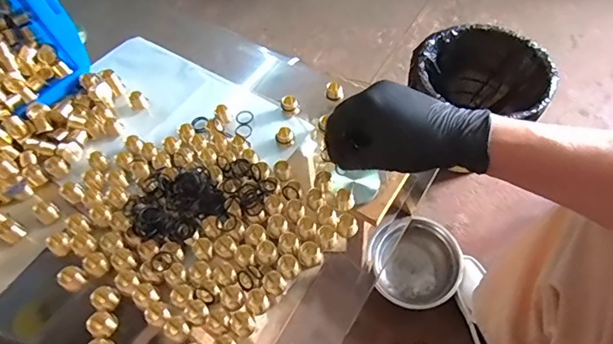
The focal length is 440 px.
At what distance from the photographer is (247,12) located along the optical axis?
4.277 ft

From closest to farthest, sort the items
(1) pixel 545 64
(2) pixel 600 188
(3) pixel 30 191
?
(2) pixel 600 188, (3) pixel 30 191, (1) pixel 545 64

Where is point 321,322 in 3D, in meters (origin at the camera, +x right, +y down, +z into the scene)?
(0.030, 0.291, 0.868)

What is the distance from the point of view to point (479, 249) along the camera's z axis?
0.932 metres

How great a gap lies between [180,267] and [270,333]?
0.474 m

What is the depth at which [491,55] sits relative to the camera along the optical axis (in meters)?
0.954

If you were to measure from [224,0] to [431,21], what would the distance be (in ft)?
2.045

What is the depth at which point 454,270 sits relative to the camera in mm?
855

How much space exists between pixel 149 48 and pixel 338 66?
71.3 centimetres

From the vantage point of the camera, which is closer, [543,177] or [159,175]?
[543,177]

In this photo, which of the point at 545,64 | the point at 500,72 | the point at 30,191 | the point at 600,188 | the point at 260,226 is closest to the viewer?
the point at 600,188

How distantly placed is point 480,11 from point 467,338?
1005 millimetres

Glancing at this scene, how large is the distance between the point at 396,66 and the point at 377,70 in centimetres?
5.7

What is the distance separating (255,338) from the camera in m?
0.824

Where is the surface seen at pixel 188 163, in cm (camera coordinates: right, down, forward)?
(-12.1, -0.9, 46.9)

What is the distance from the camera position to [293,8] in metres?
1.361

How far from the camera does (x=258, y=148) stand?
0.488m

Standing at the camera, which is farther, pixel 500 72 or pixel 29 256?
pixel 500 72

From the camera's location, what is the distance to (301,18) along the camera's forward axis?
52.43 inches

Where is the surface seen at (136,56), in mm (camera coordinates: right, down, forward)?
(-217, -149, 579)

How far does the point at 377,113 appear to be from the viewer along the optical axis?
38.3cm

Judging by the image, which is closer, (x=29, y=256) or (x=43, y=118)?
(x=29, y=256)

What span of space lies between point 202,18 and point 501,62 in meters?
0.822
